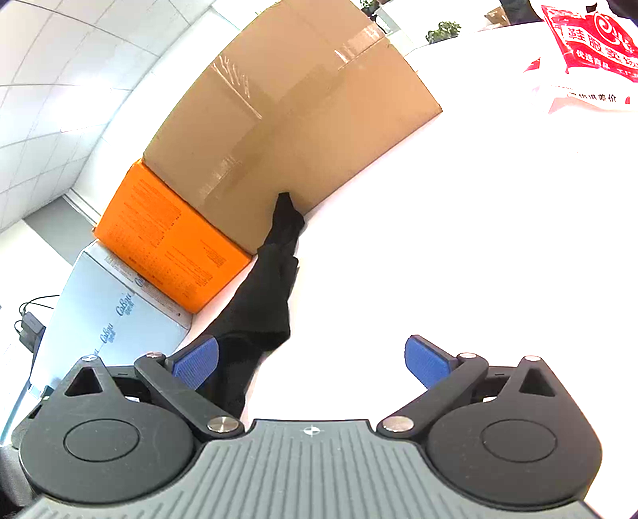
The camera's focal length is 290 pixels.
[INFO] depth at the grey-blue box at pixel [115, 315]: 52.1 cm
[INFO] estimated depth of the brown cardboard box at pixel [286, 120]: 40.0 cm
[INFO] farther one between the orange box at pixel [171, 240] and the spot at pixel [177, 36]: the spot at pixel [177, 36]
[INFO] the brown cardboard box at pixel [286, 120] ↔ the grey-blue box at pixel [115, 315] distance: 50.5 cm
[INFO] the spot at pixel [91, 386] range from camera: 7.3 cm
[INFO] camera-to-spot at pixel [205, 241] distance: 53.2 cm
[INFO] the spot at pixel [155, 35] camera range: 231.6 cm
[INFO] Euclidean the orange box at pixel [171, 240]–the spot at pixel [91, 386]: 49.9 cm
